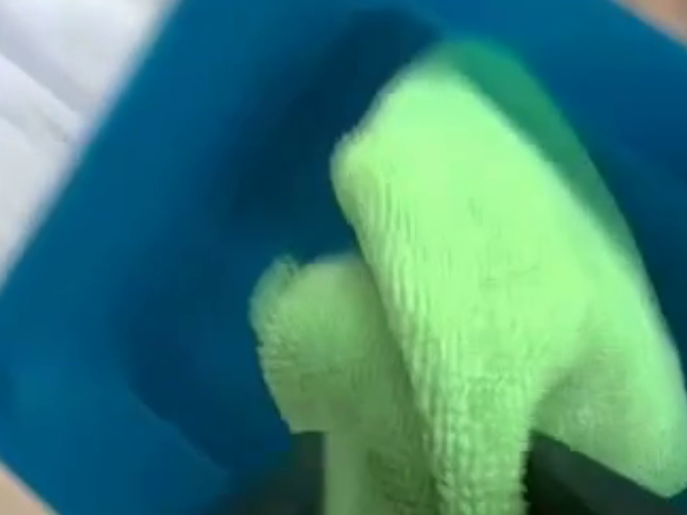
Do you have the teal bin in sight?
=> Yes
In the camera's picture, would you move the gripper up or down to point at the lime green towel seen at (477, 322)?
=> I'd say up.
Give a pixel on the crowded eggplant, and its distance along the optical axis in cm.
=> I'd need a view that shows the crowded eggplant, and this one doesn't.
